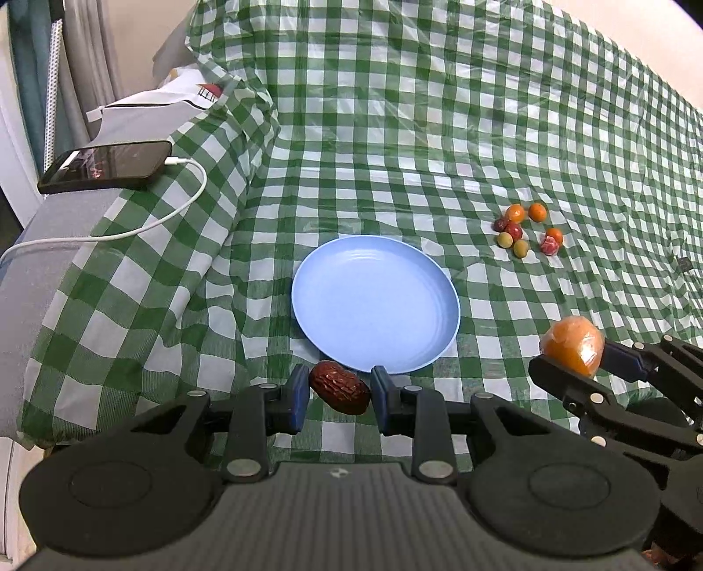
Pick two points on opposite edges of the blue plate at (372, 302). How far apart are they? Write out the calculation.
True size ≈ 19.5 cm
Opposite edges: (291, 298), (459, 310)
Apparent size = √((459 - 291)² + (310 - 298)²) = 168 px
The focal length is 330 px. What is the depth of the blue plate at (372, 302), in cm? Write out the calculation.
Depth = focal length × true size / apparent size = 330 × 19.5 / 168 = 38.3 cm
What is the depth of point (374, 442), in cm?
29.0
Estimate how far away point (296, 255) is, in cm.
42.0
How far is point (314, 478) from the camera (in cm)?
5.7
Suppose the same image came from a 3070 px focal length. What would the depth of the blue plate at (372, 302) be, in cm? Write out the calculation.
Depth = focal length × true size / apparent size = 3070 × 19.5 / 168 = 356.3 cm
